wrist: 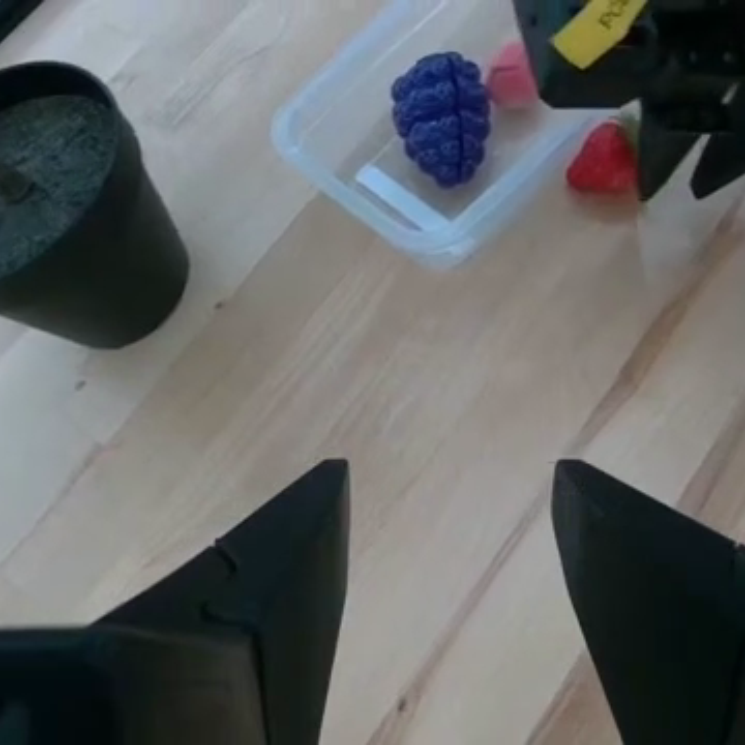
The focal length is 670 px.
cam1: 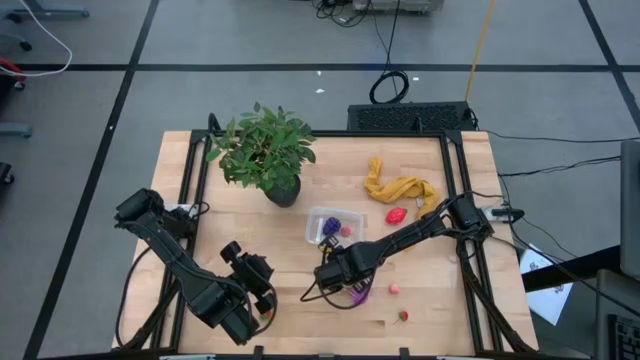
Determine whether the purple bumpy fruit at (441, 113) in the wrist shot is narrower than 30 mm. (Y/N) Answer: N.
